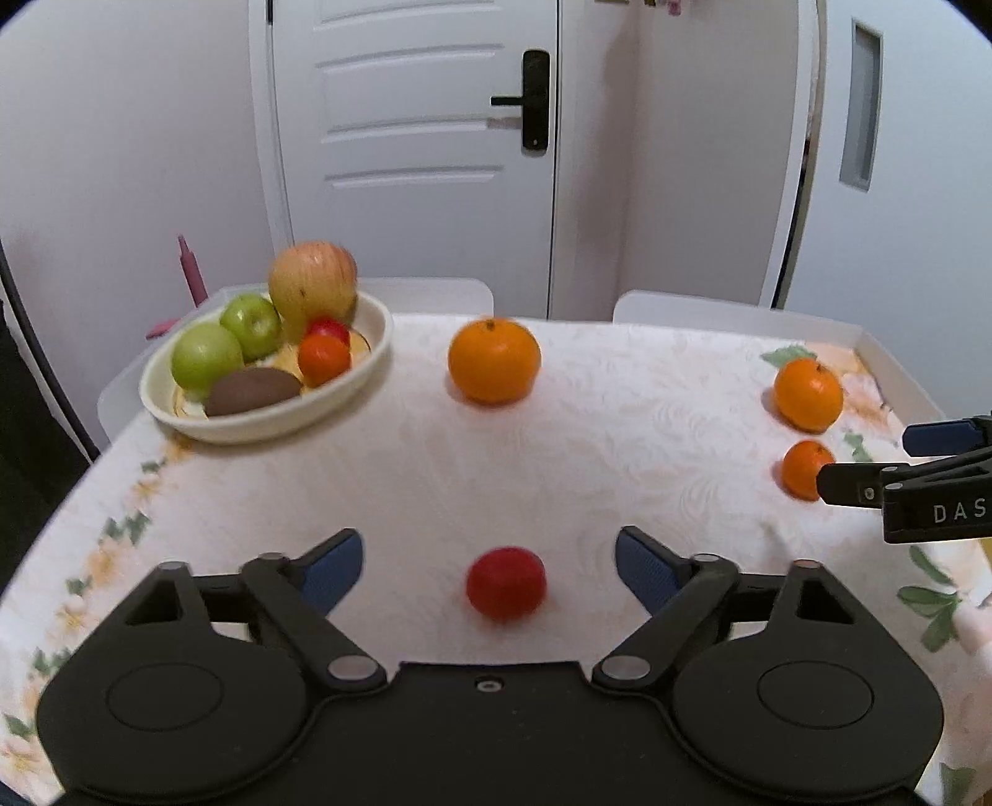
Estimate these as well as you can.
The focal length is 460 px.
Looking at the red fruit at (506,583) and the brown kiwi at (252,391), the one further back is the brown kiwi.
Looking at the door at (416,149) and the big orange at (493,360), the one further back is the door.
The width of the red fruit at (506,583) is 3.4cm.
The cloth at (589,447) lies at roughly 27.3cm from the camera.
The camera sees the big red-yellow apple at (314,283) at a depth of 31.4cm.
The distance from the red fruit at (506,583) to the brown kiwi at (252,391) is 18.8cm.
